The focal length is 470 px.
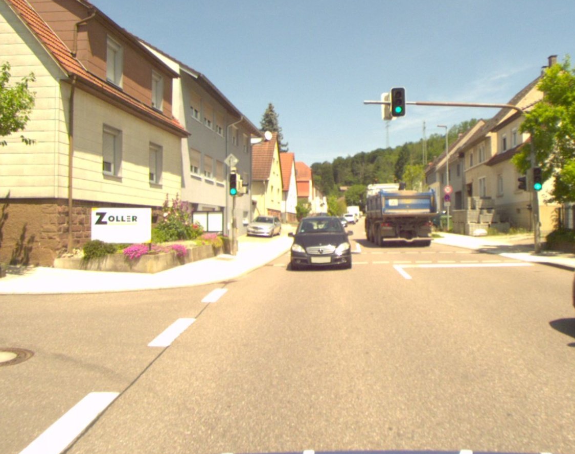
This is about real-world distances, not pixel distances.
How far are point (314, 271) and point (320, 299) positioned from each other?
188 inches

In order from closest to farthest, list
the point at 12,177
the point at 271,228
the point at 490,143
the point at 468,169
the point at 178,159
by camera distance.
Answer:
the point at 12,177 < the point at 178,159 < the point at 271,228 < the point at 490,143 < the point at 468,169

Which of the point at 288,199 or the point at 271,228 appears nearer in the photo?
the point at 271,228

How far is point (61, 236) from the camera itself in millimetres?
12385

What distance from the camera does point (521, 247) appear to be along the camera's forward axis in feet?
64.9

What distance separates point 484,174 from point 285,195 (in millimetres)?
25215

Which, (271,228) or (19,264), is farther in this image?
(271,228)

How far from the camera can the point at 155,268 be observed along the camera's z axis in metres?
12.0

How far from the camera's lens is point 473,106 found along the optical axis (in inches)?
648

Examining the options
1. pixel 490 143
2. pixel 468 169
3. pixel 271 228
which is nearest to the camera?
pixel 271 228

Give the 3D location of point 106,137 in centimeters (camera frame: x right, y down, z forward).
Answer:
(-564, -282, 1490)

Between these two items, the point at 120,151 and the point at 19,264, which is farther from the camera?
the point at 120,151

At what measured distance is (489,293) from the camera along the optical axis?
30.5 ft

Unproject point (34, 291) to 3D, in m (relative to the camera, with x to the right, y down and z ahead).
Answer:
(-5.05, 1.30, 9.64)

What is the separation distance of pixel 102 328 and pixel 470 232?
86.1 ft

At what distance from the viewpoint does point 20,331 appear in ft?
22.2

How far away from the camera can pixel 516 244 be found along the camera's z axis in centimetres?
2161

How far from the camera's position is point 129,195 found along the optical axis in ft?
52.1

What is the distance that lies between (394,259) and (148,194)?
30.5ft

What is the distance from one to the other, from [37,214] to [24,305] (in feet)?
14.6

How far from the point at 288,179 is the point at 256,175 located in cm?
1487

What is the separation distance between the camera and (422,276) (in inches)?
475

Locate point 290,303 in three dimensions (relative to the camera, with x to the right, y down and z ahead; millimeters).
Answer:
(81, 1472, 8987)
